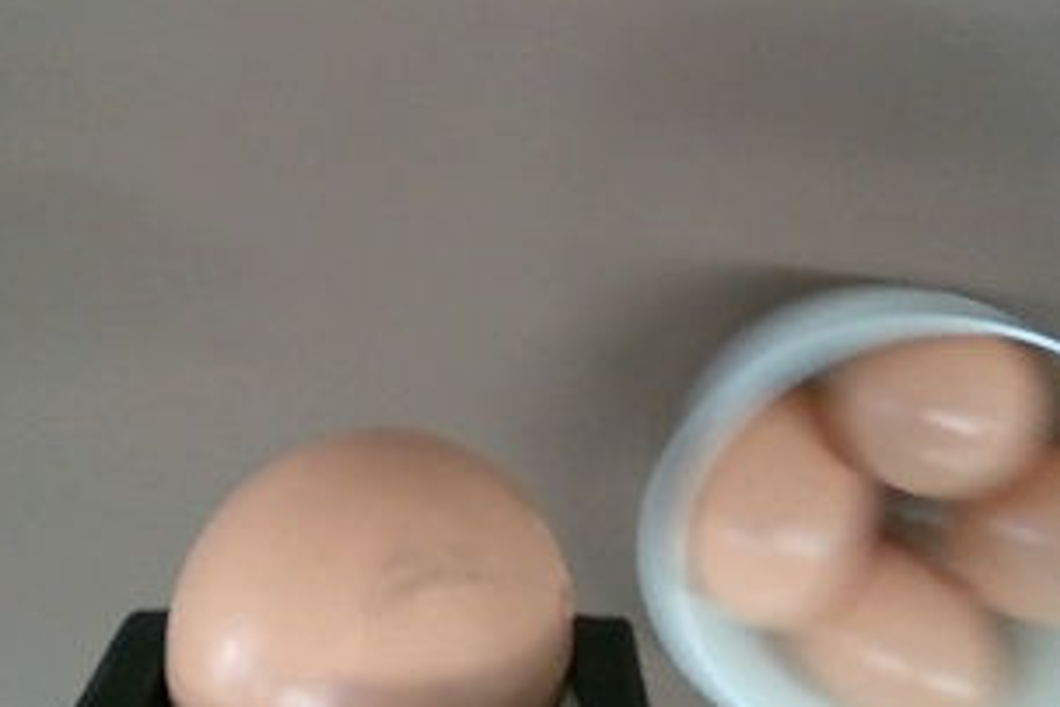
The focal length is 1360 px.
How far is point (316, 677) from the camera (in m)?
0.132
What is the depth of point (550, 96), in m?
0.320
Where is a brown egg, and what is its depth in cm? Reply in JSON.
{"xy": [369, 631], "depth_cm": 13.4}
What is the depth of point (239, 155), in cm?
33.0
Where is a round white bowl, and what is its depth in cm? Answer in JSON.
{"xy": [669, 561], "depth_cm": 33.2}
